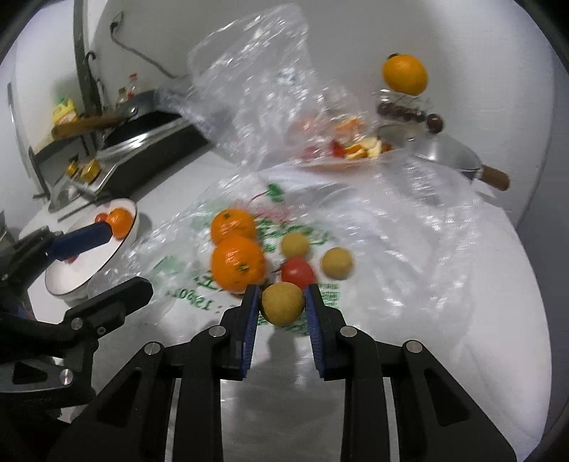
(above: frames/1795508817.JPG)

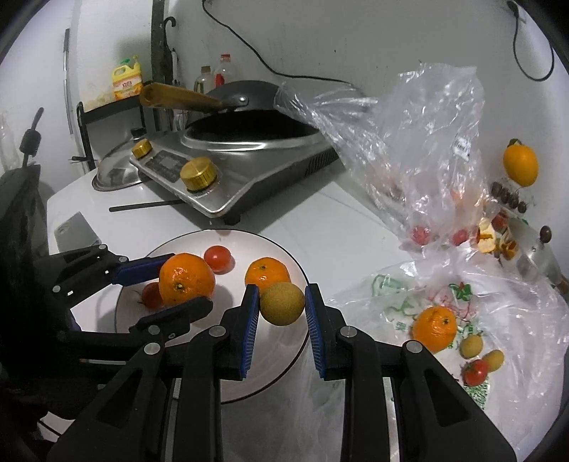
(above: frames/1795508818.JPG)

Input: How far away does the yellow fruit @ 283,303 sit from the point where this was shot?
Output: 11.0 cm from the camera.
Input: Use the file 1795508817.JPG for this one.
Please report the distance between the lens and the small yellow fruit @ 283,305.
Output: About 10.8 cm from the camera.
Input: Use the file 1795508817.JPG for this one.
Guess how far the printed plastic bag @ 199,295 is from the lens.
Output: I'd say 17.6 cm.
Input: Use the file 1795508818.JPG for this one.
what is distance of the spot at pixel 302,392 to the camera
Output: Close to 13.3 cm.
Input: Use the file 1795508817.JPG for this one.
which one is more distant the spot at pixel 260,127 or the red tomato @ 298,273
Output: My answer is the spot at pixel 260,127.
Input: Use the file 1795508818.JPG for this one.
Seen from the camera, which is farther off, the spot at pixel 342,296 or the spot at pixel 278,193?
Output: The spot at pixel 278,193, it's more distant.
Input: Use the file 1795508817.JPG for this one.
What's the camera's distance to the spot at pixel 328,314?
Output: 9.0 cm or so.
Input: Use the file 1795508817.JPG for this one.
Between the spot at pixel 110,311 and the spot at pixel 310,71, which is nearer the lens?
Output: That's the spot at pixel 110,311.
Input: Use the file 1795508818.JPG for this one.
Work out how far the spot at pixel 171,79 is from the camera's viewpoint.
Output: Maybe 72.0 cm.
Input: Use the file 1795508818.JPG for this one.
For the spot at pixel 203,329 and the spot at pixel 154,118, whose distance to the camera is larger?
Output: It's the spot at pixel 154,118.
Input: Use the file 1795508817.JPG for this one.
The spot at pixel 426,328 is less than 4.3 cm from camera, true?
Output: No.
